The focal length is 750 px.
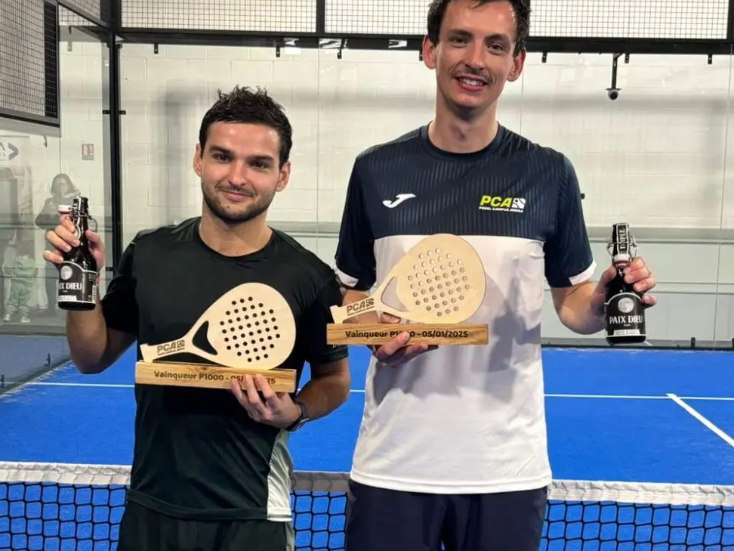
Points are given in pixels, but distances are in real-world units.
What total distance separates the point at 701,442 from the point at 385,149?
442 cm

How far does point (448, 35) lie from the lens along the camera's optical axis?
5.98 feet

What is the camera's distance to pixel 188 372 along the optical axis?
5.42ft

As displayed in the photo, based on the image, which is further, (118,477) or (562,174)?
(118,477)

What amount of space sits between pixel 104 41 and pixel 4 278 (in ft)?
10.6

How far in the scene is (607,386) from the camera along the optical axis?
701 cm

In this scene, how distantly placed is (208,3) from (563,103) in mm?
4413

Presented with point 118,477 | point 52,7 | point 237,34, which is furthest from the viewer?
point 237,34

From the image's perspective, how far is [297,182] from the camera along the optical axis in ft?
30.4

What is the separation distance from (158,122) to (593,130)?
5323mm

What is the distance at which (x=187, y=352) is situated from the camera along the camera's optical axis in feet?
5.79

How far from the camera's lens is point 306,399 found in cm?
191

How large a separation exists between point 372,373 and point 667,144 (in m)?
8.51

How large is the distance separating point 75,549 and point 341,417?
2662 millimetres

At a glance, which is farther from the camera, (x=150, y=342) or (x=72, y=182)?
(x=72, y=182)

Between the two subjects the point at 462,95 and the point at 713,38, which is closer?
the point at 462,95

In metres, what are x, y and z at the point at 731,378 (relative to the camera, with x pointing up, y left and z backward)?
(-1.01, -3.60, -7.46)

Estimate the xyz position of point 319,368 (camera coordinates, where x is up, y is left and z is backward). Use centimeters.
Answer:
(-24, 13, -198)

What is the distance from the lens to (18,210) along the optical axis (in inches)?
266

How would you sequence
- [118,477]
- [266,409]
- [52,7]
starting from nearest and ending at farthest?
[266,409] < [118,477] < [52,7]

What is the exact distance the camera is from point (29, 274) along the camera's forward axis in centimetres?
707

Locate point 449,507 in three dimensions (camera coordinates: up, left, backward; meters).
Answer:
(-0.55, -0.20, -1.81)

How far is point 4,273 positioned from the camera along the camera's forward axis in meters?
6.68
